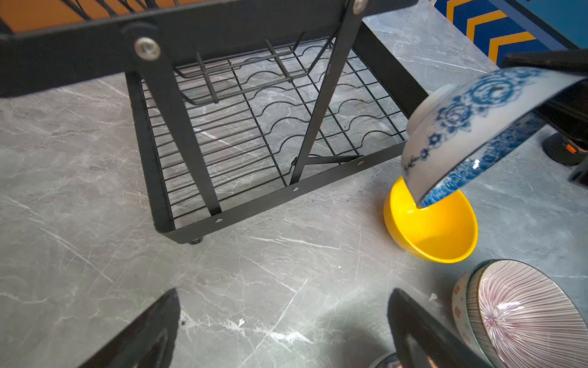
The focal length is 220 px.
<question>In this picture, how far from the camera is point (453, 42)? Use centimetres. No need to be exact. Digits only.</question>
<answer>55</answer>
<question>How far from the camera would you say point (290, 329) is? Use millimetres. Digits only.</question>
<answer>258</answer>
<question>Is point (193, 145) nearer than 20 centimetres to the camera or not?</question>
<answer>yes</answer>
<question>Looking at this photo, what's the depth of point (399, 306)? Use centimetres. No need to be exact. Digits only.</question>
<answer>9</answer>
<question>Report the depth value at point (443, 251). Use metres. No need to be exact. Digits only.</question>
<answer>0.29</answer>
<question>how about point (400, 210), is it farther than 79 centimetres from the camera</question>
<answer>no</answer>
